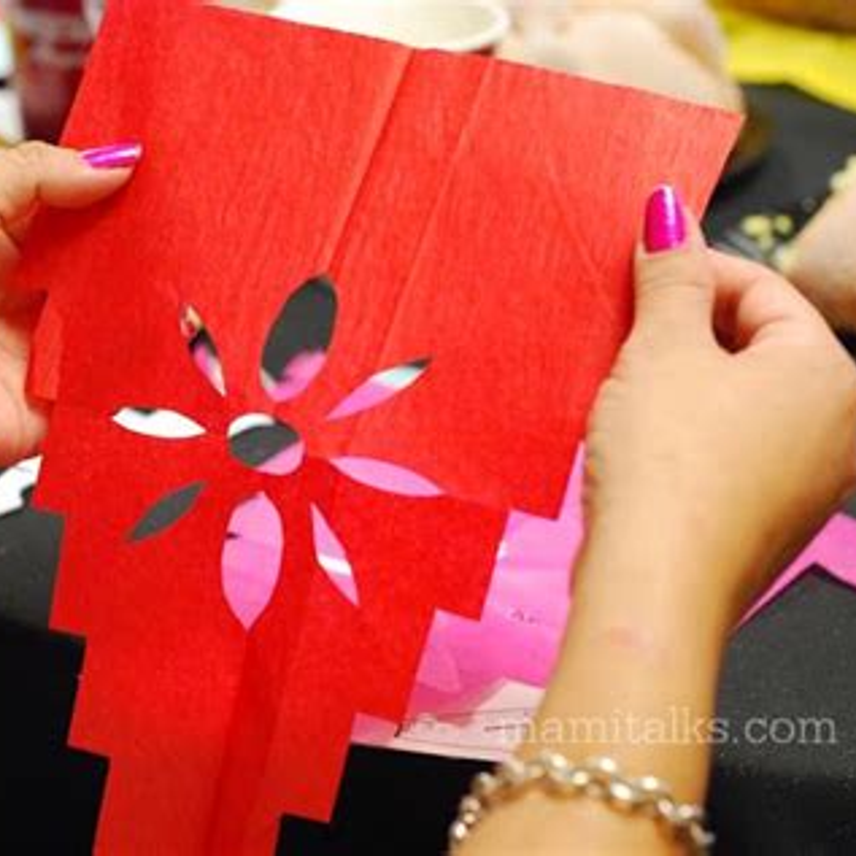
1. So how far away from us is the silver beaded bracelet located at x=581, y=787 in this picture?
Depth: 21.3 inches.
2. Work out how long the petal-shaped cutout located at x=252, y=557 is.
close to 1.6 inches
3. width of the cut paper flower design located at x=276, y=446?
My estimate is 4.4 inches.
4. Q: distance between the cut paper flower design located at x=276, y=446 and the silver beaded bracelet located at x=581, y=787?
~9.1 inches
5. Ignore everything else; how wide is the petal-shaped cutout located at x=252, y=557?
About 0.7 inches, judging by the image.
